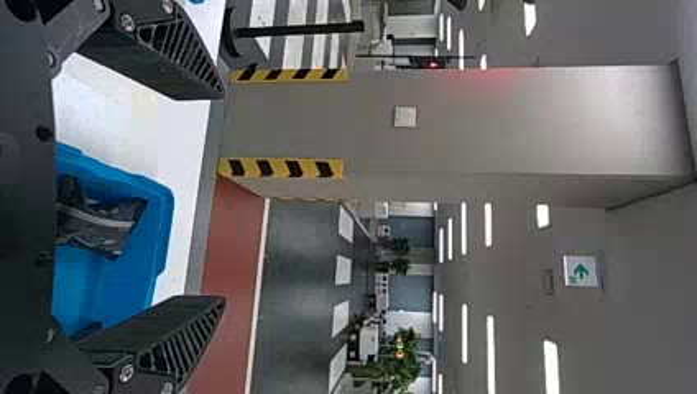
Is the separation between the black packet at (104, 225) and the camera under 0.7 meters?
Yep
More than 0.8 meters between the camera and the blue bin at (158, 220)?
Nope
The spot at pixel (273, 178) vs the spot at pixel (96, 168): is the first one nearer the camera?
Nope
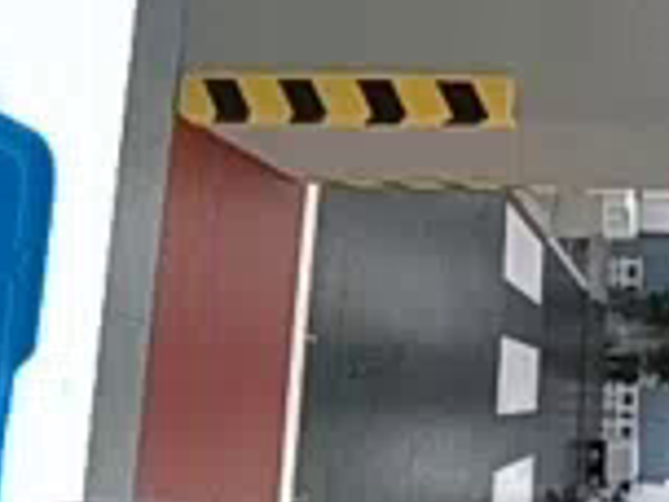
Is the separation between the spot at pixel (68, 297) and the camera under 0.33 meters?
Nope
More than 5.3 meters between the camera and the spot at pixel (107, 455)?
Nope
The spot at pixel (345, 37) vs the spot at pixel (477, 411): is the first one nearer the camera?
Yep
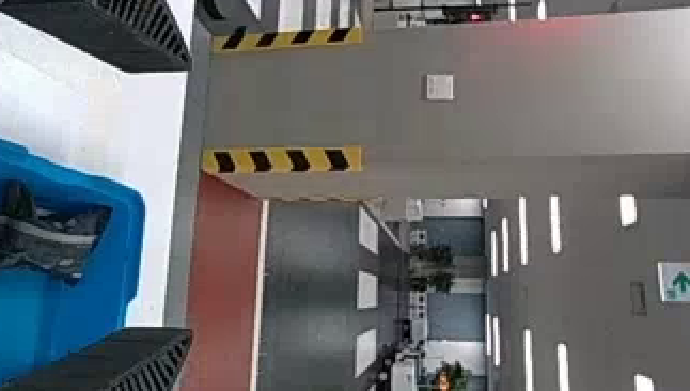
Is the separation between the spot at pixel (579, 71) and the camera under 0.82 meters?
Nope
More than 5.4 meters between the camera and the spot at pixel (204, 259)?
Nope
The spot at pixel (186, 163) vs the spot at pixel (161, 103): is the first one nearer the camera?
Nope
